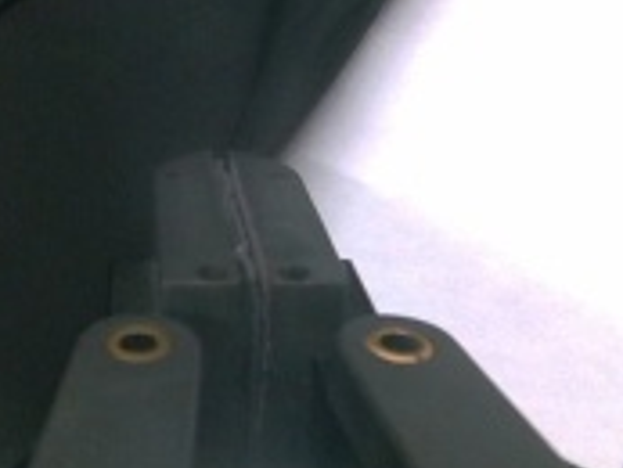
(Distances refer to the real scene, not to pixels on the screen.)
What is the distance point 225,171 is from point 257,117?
0.04m

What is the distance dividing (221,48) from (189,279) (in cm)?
7.8

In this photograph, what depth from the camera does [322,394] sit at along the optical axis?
0.08m

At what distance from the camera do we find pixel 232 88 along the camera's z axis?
141 millimetres

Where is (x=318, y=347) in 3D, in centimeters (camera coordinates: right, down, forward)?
(0.0, 1.1, 8.1)

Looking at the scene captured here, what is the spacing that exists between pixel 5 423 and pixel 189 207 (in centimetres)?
4.6

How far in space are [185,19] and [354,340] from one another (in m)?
0.09

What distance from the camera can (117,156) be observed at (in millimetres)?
133

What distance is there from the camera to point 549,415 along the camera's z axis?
142 millimetres

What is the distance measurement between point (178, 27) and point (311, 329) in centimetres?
8.6

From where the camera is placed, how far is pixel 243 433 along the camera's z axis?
83 mm

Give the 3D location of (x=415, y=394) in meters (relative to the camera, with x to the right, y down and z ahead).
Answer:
(0.008, 0.013, 0.068)

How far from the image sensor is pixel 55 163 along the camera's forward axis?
132 mm

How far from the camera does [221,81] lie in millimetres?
141

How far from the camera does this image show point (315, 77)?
0.470 feet

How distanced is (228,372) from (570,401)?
0.08 m

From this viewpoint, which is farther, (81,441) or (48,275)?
(48,275)

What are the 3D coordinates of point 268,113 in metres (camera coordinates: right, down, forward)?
(-0.008, -0.022, 0.140)

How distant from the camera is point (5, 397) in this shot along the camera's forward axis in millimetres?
111

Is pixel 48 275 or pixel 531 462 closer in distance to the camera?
pixel 531 462

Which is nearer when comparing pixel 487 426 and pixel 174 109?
pixel 487 426
